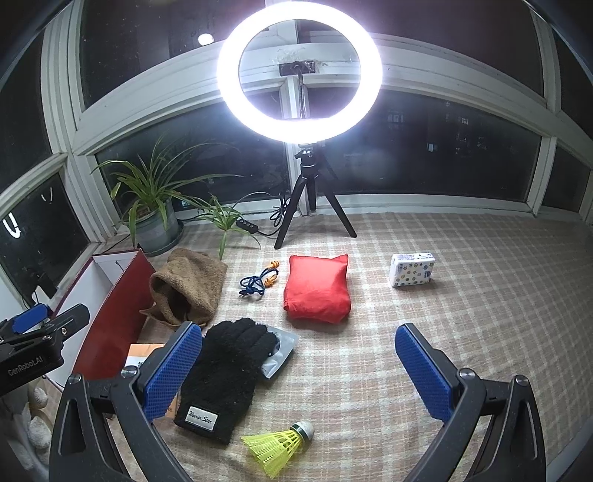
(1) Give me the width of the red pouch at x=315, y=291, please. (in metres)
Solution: around 0.098 m
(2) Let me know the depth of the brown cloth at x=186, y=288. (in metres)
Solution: around 0.328 m
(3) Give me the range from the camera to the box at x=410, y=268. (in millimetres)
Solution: around 349 mm
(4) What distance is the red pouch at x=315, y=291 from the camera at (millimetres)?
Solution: around 336 mm
